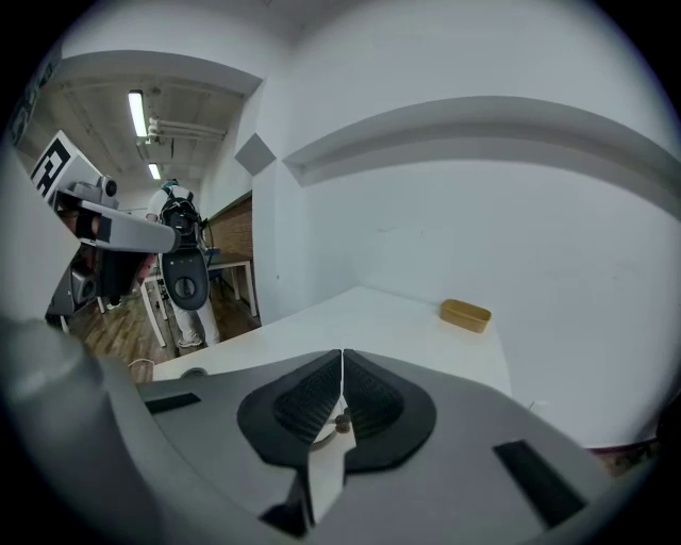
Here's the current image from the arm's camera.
shallower of point (416, 233) and point (246, 277) = point (416, 233)
estimated depth of point (336, 244) = 0.893 m
farther-by point (230, 304) vs point (326, 187) = 1.408 m
estimated depth of point (298, 131) = 0.735 m
depth to point (315, 245) = 1.004 m
